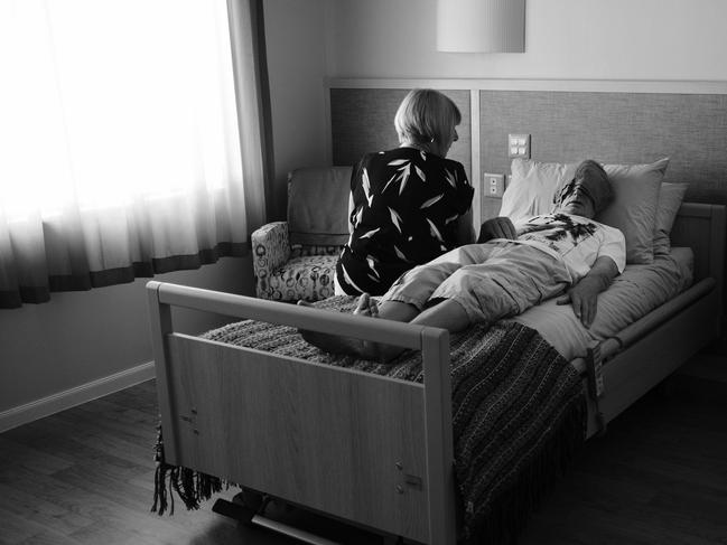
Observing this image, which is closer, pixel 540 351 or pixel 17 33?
pixel 540 351

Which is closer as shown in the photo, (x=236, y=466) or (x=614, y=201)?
(x=236, y=466)

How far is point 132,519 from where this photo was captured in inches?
108

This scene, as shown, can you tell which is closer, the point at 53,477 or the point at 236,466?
the point at 236,466

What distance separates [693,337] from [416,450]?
5.55 ft

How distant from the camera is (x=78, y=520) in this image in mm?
2764

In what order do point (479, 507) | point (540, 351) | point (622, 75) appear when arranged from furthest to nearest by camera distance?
point (622, 75) → point (540, 351) → point (479, 507)

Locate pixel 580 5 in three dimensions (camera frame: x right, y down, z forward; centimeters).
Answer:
(88, -108, 378)

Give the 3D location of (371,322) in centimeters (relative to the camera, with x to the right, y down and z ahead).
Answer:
(2, 11, 212)

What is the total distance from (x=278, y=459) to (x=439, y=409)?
0.54m

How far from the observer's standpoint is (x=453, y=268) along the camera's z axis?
2.75m

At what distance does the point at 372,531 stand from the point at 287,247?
2.11 m

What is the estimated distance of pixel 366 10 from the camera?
14.7 feet

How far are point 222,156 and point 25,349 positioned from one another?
1.21m

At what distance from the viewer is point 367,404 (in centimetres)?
217

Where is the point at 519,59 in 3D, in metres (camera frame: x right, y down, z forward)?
(0.66, -0.91, 3.97)

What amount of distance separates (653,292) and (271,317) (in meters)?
1.50

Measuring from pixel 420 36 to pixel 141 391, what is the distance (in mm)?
2019

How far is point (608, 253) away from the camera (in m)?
3.23

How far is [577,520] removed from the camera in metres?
2.61

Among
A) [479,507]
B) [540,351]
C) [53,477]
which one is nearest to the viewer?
[479,507]

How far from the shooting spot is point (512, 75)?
4.01m

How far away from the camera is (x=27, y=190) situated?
340 centimetres
